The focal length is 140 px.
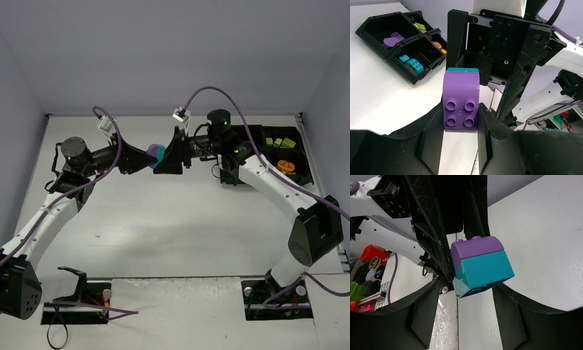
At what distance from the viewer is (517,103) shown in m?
0.196

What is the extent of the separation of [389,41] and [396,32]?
0.250 ft

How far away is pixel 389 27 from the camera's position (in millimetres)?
542

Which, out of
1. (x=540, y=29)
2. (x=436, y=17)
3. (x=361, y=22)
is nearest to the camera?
(x=540, y=29)

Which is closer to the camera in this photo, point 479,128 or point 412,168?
point 412,168

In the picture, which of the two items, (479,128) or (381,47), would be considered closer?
(479,128)

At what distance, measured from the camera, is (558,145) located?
32 millimetres

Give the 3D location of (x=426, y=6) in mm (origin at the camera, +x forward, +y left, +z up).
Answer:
(746, 206, 439)

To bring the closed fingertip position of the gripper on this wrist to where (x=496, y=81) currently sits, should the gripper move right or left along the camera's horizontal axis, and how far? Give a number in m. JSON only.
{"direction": "right", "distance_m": 0.052}

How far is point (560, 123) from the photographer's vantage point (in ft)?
7.384

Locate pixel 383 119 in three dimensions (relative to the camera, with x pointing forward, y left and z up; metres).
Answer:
(0.381, 0.220, -0.081)

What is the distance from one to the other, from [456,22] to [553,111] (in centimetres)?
80.1

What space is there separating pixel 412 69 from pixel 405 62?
0.032 metres

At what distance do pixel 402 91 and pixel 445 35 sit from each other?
0.465 metres

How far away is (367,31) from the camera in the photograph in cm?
46.0

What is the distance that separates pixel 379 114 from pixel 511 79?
0.370 m

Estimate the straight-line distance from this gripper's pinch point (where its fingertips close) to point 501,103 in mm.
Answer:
46

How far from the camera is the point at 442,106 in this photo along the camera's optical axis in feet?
0.429

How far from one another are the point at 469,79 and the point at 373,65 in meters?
0.442

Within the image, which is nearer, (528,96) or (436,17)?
(436,17)

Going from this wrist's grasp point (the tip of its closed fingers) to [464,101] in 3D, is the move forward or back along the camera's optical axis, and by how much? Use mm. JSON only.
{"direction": "back", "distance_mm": 28}

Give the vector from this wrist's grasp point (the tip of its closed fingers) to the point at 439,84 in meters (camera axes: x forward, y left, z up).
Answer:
(0.439, 0.099, 0.037)

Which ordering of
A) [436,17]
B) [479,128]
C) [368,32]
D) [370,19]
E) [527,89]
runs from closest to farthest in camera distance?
[479,128], [370,19], [368,32], [436,17], [527,89]

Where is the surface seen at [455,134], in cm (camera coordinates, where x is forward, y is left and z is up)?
(50.5, 3.5, -15.9)

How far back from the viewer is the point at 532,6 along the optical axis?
189 mm

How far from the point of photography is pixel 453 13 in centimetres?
15.3

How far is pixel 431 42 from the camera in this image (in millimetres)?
563
